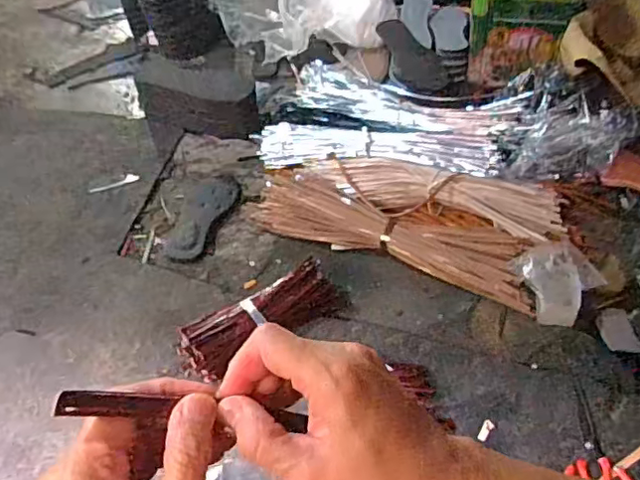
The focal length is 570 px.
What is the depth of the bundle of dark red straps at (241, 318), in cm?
90.0
